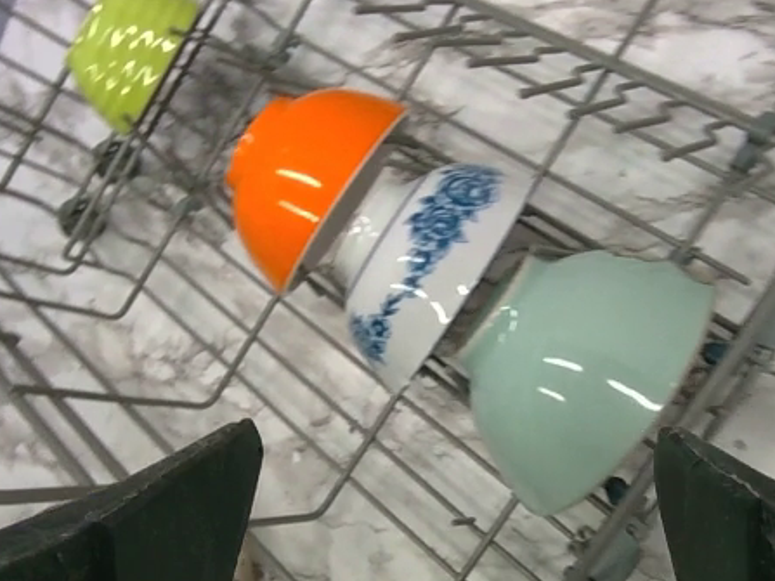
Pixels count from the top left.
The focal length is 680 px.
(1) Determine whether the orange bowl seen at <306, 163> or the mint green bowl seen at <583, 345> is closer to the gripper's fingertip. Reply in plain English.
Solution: The mint green bowl is nearest.
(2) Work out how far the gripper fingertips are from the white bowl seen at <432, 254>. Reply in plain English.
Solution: 0.13 metres.
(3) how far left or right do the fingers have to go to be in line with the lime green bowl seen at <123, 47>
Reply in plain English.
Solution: It's 0.21 metres left.
